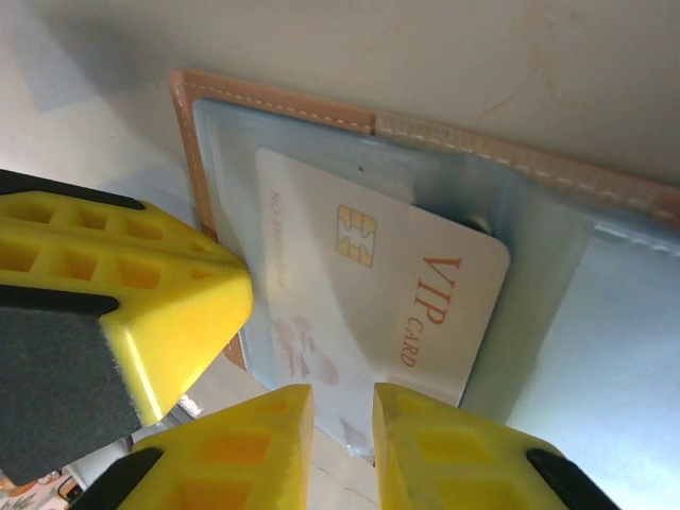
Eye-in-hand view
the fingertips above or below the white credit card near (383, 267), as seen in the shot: below
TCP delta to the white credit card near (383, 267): 8 mm right, 32 mm up and 5 mm forward
